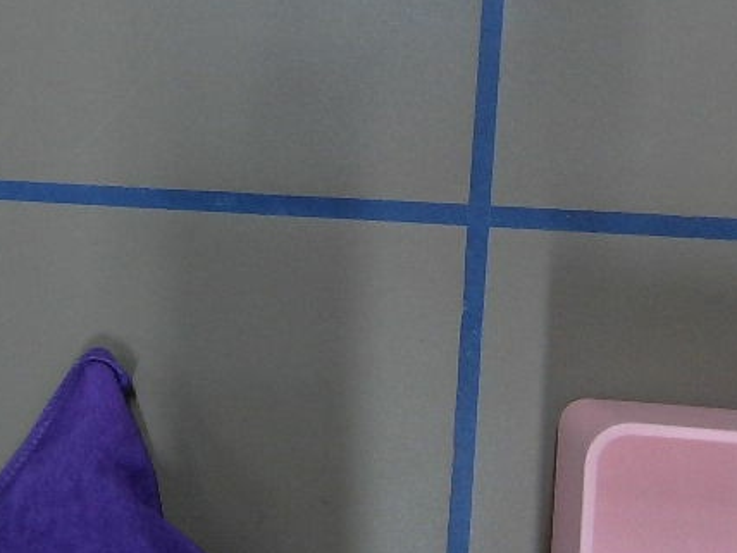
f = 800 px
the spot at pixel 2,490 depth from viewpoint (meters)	0.39
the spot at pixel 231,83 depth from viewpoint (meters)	0.38
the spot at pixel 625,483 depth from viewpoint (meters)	0.37
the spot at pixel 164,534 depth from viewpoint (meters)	0.37
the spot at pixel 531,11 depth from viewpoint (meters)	0.37
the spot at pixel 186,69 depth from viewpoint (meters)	0.38
